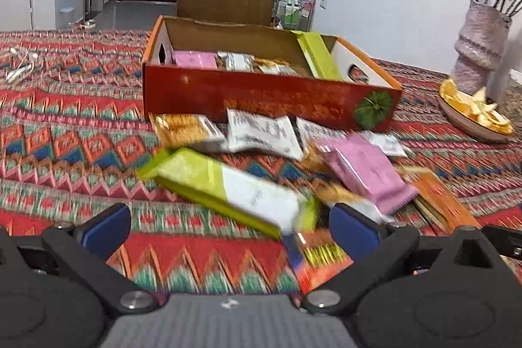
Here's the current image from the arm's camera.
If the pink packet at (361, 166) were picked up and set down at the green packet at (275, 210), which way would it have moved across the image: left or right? left
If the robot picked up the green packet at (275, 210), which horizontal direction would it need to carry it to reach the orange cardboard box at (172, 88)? left
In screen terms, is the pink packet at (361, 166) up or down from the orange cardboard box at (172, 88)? down
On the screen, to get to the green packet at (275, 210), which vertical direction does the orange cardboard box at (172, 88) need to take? down
